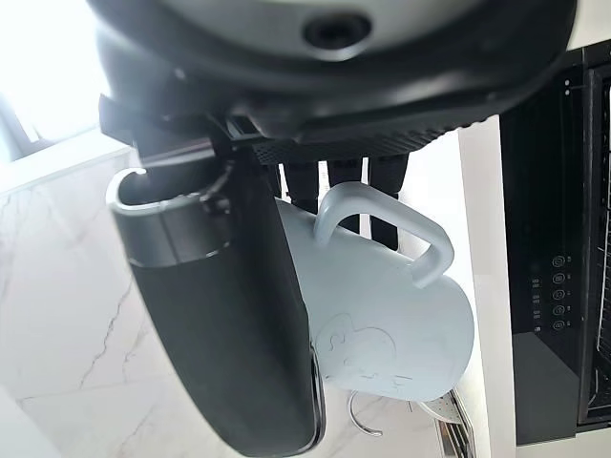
| point (200, 294) distance from viewpoint | 62 millimetres |
| distance point (287, 216) to point (284, 282) | 47 millimetres |
| distance camera to point (331, 209) | 110 millimetres |
| nearer to lens (point (287, 216) / point (524, 175)) | point (287, 216) |
| spatial distance point (331, 209) to point (529, 426) | 549 millimetres |
| viewer distance to point (272, 310) | 70 millimetres |
| point (272, 310) to point (200, 294) straight line | 18 millimetres |
| point (529, 426) distance to camera | 430 millimetres |
